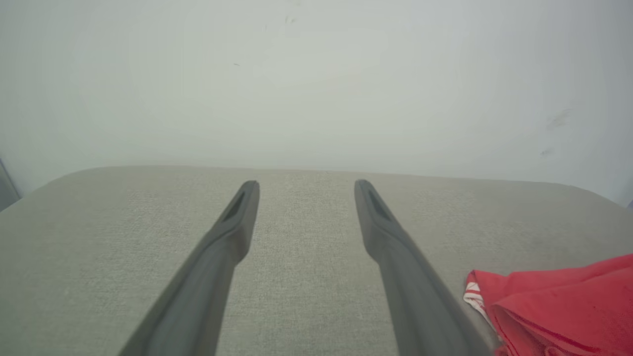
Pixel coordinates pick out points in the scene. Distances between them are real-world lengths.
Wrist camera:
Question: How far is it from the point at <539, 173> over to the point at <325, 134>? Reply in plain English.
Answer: roughly 65 centimetres

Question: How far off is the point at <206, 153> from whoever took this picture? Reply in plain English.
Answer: 58 centimetres from the camera.

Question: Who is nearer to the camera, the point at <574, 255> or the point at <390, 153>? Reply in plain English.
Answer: The point at <574, 255>, I think.

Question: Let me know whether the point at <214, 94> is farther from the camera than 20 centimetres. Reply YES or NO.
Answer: YES.

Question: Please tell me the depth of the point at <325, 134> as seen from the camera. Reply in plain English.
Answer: Maybe 58 centimetres.

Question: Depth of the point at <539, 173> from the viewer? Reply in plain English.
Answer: It's about 68 centimetres away.

